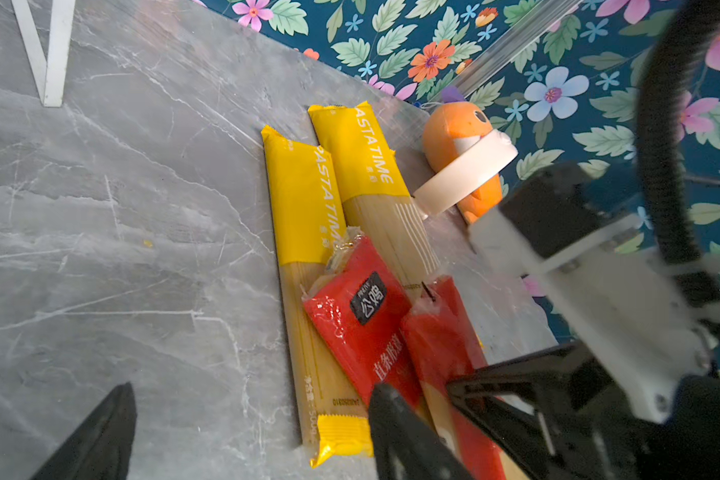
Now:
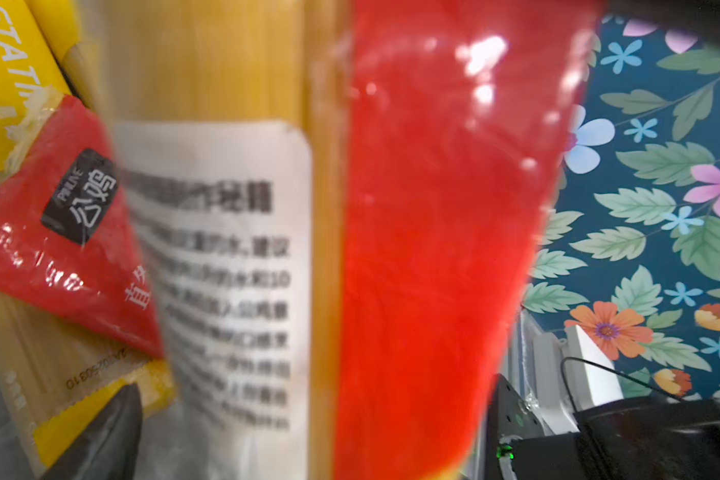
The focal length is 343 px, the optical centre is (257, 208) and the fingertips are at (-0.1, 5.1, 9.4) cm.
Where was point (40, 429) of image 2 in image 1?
[318, 417]
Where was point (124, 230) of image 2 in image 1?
[379, 326]
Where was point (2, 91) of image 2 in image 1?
[322, 217]
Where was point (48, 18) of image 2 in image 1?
[342, 175]
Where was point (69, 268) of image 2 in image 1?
[353, 336]
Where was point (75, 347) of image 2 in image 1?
[338, 383]
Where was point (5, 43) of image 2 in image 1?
[325, 189]
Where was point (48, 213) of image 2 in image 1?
[351, 301]
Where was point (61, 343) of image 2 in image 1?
[333, 376]
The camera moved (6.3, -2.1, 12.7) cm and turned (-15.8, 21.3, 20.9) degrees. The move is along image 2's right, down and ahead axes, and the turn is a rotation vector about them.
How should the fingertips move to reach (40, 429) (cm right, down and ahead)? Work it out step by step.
Same point in image 1: (318, 417)
Lens distortion: small
Corrected for the turn = (318, 417) rotated by (15.8, -21.3, -20.9) degrees = (237, 293)
Shift in x = 237 - 40 = 197 px
Pixels from centre = 237 - 257 = -20 px
Depth = (focal length × move right - pixels from centre × move ahead) / shift = (343 × 6.3 - (-20) × 12.7) / 197 = (2160.9 - (-254)) / 197 = 2414.9 / 197 = 12.3 cm
Right of the camera ≈ -7.8 cm
Down from the camera ≈ 7.5 cm
Offset = (right, down, depth) - fingertips = (-7.8, 7.5, 12.3) - (-0.1, 5.1, 9.4) = (-7.7, 2.4, 2.9) cm
Between the fingers? no
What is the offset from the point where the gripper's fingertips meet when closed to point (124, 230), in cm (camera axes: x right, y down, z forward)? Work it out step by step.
Same point in image 1: (379, 326)
Lens distortion: small
Corrected for the turn = (379, 326) rotated by (15.8, -21.3, -20.9) degrees = (260, 200)
Shift in x = 260 - 124 = 136 px
Pixels from centre = 260 - 257 = 3 px
Depth = (focal length × move right - pixels from centre × move ahead) / shift = (343 × 6.3 - 3 × 12.7) / 136 = (2160.9 - 38.1) / 136 = 2122.8 / 136 = 15.6 cm
Right of the camera = (x - centre x) × depth / focal length = (124 - 257) × 15.6 / 343 = -6.0 cm
Down from the camera = (y - centre y) × depth / focal length = (230 - 208) × 15.6 / 343 = 1.0 cm
Offset = (right, down, depth) - fingertips = (-6.0, 1.0, 15.6) - (-0.1, 5.1, 9.4) = (-5.9, -4.1, 6.2) cm
Between the fingers? no
